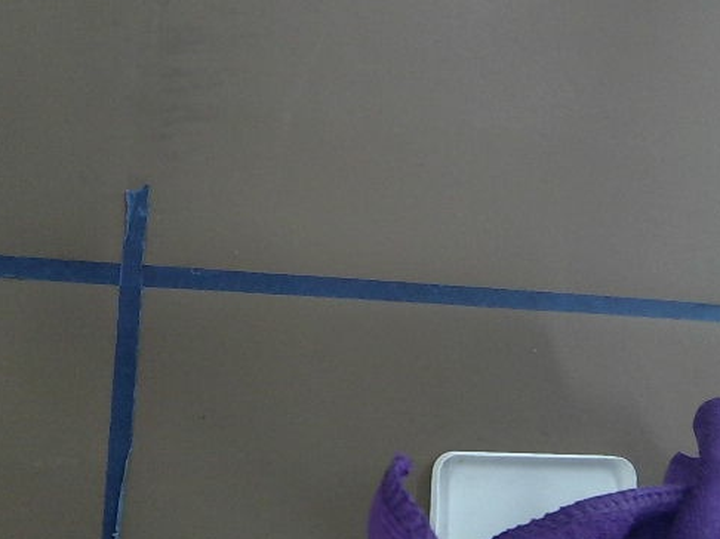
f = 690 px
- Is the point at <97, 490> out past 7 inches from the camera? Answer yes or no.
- yes
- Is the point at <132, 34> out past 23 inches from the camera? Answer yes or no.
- no
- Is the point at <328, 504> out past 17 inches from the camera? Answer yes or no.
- no
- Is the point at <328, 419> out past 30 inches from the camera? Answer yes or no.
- no
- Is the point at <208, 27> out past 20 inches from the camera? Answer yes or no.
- no
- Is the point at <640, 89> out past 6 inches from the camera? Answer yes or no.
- yes
